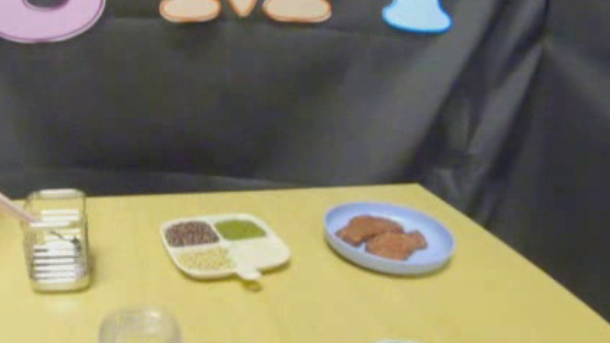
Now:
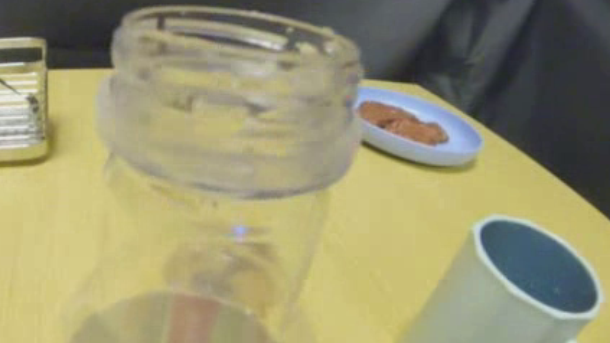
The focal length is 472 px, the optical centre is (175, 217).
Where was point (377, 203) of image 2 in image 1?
[349, 319]
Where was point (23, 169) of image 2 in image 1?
[72, 296]
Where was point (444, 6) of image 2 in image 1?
[441, 101]
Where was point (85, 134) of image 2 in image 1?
[119, 265]
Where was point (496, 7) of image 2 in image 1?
[493, 93]
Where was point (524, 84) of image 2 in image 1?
[527, 159]
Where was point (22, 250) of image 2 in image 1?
out of view
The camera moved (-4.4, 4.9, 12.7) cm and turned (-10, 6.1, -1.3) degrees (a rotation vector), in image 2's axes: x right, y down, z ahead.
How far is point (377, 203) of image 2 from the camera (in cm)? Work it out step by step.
In image 1: (349, 319)
Lens distortion: too large to triangulate
Estimated depth ≈ 36.3 cm
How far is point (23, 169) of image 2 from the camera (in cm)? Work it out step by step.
In image 1: (72, 296)
Lens distortion: too large to triangulate
Estimated depth ≈ 35.6 cm
